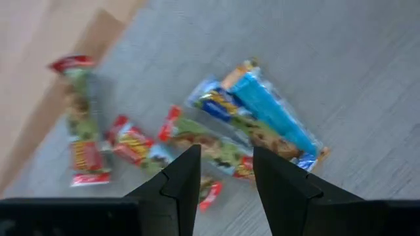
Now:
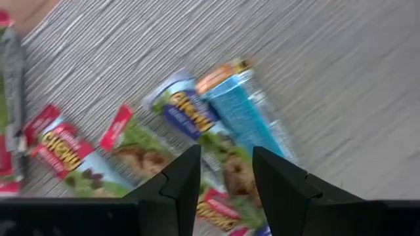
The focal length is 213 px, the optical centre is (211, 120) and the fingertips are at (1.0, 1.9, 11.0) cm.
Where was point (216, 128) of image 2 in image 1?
[241, 111]
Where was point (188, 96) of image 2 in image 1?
[217, 92]
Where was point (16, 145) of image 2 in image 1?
[101, 147]
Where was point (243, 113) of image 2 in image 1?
[257, 98]
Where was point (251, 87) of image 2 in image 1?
[260, 79]
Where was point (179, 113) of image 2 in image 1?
[213, 105]
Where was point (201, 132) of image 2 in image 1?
[231, 115]
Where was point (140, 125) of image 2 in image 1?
[187, 118]
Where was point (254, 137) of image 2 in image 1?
[269, 114]
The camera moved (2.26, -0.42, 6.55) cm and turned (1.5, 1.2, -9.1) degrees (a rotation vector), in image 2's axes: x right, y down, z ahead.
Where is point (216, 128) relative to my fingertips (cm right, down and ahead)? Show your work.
In image 1: (241, 111)
Lens distortion: small
Without the rotation = (241, 111) rotated by (-1.5, -1.2, 9.1) degrees = (237, 121)
Parallax in x = 237 - 216 = 21 px
Pixels from centre = 237 - 211 = 26 px
Depth = (focal length * move right - pixels from centre * move ahead) / parallax = (213 * 2.26 - 26 * 6.55) / 21 = (481.38 - 170.3) / 21 = 311.08 / 21 = 14.8 cm
Right of the camera = (x - centre x) * depth / focal length = (216 - 211) * 14.8 / 213 = 0.3 cm
Down from the camera = (y - centre y) * depth / focal length = (128 - 120) * 14.8 / 213 = 0.6 cm
Offset = (right, down, depth) - fingertips = (0.3, 0.6, 14.8) - (1.0, 1.9, 11.0) = (-0.7, -1.3, 3.8) cm
Between the fingers? no
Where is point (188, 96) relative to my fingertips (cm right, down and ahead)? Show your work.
In image 1: (217, 92)
Lens distortion: small
Without the rotation = (217, 92) rotated by (-1.5, -1.2, 9.1) degrees = (216, 99)
Parallax in x = 216 - 188 = 28 px
Pixels from centre = 216 - 211 = 5 px
Depth = (focal length * move right - pixels from centre * move ahead) / parallax = (213 * 2.26 - 5 * 6.55) / 28 = (481.38 - 32.75) / 28 = 448.63 / 28 = 16.0 cm
Right of the camera = (x - centre x) * depth / focal length = (188 - 211) * 16.0 / 213 = -1.7 cm
Down from the camera = (y - centre y) * depth / focal length = (96 - 120) * 16.0 / 213 = -1.8 cm
Offset = (right, down, depth) - fingertips = (-1.7, -1.8, 16.0) - (1.0, 1.9, 11.0) = (-2.7, -3.7, 5.0) cm
Between the fingers? no
